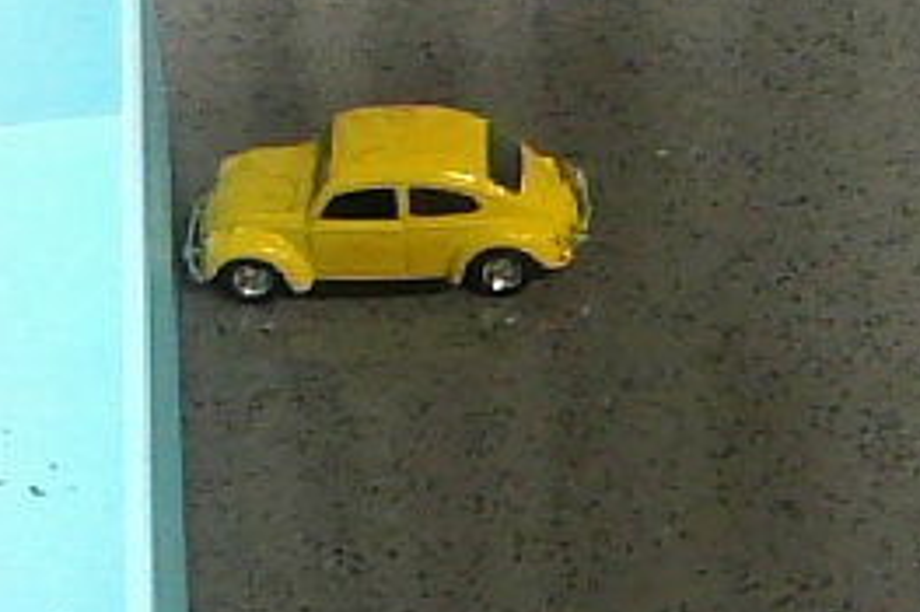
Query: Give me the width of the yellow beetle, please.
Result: That'd be about 1.9 inches.
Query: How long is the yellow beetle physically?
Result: It's about 4.2 inches long.
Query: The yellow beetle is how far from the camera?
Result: I'd say 17.9 inches.
